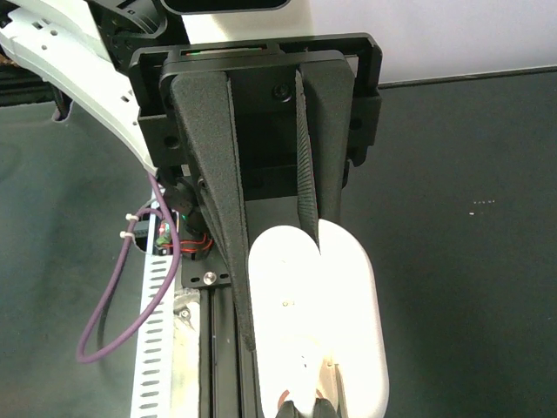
which farther the surface at (x=13, y=350) or the overexposed case at (x=350, y=331)	the surface at (x=13, y=350)
point-to-point distance the overexposed case at (x=350, y=331)–the surface at (x=13, y=350)	47.0 centimetres
the surface at (x=23, y=303) depth (from camera)	46.5 centimetres
camera-to-surface at (x=226, y=235) distance	12.7 centimetres
the surface at (x=537, y=102) depth value	61.9 centimetres
viewer distance to the surface at (x=119, y=392)	40.1 centimetres
depth reading for the surface at (x=102, y=394)	40.2 centimetres
dist the surface at (x=537, y=102) to the surface at (x=119, y=392)	74.9 centimetres
